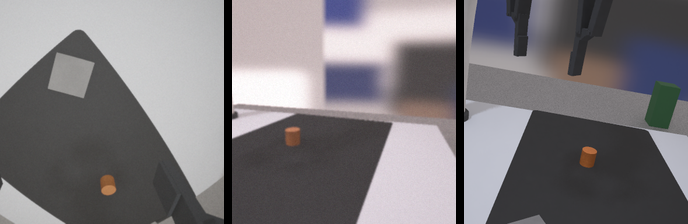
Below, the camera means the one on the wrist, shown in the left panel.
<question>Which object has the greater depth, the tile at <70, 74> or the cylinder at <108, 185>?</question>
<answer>the cylinder</answer>
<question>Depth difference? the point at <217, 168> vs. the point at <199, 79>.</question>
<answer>~13.3 centimeters</answer>
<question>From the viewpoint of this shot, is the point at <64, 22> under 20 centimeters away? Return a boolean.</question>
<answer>false</answer>
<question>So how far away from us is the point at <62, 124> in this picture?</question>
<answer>~38.7 centimeters</answer>
